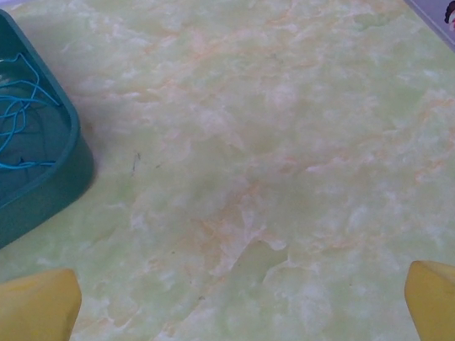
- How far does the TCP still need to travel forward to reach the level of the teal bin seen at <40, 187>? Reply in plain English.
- Along the tool axis, the teal bin seen at <40, 187> sits beyond the tool tip by 129mm.
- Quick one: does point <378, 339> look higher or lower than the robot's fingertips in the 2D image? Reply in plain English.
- Point <378, 339> is lower in the 2D image.
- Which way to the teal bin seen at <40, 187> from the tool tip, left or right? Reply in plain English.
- The teal bin seen at <40, 187> lies to the gripper's left.
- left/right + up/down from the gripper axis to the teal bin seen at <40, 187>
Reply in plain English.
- To center the teal bin seen at <40, 187> on the tool axis, the gripper moves 140mm left and 45mm down.
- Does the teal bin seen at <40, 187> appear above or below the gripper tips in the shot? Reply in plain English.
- The teal bin seen at <40, 187> appears above the gripper tips in the shot.
